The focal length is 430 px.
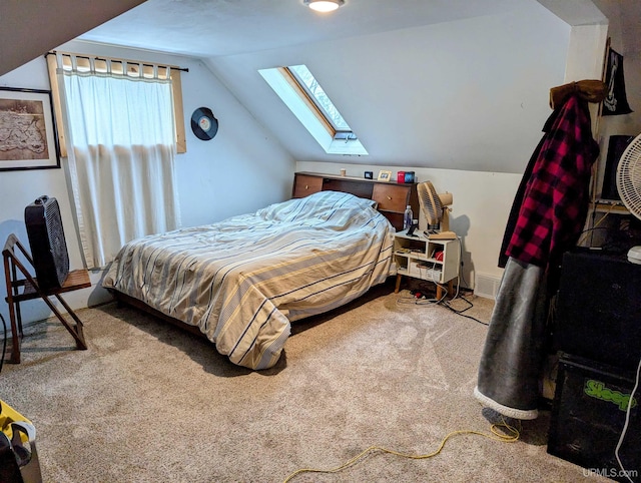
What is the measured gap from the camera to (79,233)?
3.45 m

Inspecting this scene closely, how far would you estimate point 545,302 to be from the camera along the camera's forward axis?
1.93 meters

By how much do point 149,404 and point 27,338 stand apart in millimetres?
1406

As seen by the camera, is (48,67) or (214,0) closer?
(214,0)

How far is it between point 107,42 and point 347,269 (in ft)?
8.53

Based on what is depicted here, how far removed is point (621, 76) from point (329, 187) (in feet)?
9.25

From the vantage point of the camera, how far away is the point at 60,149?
3.27m

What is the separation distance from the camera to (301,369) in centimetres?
262

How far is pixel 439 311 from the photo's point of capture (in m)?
3.51

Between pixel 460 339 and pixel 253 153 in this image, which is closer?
pixel 460 339

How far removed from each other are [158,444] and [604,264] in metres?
2.06

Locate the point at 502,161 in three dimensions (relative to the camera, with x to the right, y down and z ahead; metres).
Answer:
(1.49, -0.65, 3.56)

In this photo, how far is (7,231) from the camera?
10.2 ft

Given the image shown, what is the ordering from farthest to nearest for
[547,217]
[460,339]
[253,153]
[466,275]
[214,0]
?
[253,153] → [466,275] → [460,339] → [214,0] → [547,217]

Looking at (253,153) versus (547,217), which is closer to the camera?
(547,217)

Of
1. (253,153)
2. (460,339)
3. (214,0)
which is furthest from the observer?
(253,153)

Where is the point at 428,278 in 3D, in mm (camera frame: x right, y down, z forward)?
(911, 309, 3658)

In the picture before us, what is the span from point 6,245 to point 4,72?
5.40ft

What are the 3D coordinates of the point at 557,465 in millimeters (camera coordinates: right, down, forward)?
(1012, 956, 1848)

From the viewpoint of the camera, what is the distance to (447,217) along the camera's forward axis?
3.70 metres

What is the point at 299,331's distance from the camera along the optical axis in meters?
3.15

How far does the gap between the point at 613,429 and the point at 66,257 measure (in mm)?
3287

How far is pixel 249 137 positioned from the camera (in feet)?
15.2
